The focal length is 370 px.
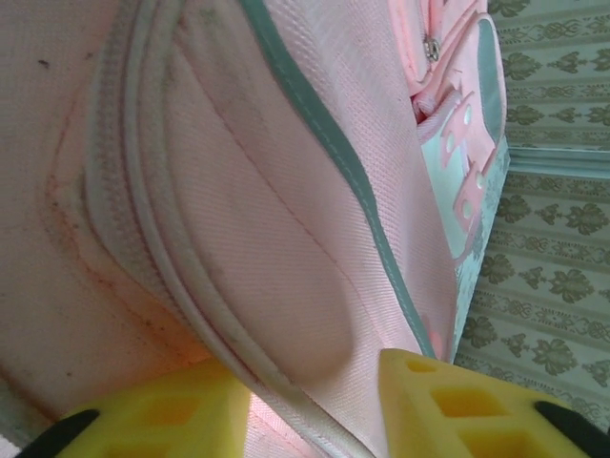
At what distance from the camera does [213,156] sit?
0.07 m

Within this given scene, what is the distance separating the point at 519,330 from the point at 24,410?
0.84 metres

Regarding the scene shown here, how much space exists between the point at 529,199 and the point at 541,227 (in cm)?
7.0

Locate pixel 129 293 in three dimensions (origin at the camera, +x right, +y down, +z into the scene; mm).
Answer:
(-33, 12, 69)

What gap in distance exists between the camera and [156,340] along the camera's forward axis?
73 mm

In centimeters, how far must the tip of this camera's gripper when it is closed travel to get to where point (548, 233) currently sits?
84.1

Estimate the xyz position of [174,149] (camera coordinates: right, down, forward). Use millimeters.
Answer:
(-23, -14, 64)

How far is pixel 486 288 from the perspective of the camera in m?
0.80

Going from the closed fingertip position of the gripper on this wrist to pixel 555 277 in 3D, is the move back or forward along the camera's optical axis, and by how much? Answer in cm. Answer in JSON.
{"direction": "forward", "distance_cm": 64.2}

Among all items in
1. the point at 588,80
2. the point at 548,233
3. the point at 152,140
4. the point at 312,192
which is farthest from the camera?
the point at 548,233

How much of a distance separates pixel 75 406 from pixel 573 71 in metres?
0.73

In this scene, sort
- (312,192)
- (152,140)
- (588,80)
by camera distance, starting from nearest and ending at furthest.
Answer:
1. (152,140)
2. (312,192)
3. (588,80)

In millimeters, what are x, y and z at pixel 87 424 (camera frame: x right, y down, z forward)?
(-36, 32, 60)

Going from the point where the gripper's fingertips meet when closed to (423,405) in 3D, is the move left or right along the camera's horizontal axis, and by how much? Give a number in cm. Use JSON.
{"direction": "right", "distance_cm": 1.8}

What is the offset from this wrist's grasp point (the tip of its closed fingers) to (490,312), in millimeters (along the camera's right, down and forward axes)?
(382, 140, 684)

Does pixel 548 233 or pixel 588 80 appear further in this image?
pixel 548 233

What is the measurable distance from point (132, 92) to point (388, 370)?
7.5 centimetres

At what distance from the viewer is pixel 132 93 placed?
0.198 feet

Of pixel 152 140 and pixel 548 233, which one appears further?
pixel 548 233

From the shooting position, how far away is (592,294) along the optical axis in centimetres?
69.4

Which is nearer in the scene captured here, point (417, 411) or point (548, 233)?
point (417, 411)

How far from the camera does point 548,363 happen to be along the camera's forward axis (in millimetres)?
692

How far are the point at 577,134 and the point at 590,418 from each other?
517 mm

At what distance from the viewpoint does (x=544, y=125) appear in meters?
0.72

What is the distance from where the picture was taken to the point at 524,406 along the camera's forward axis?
0.06m

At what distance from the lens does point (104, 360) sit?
69 mm

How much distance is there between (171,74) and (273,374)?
0.06m
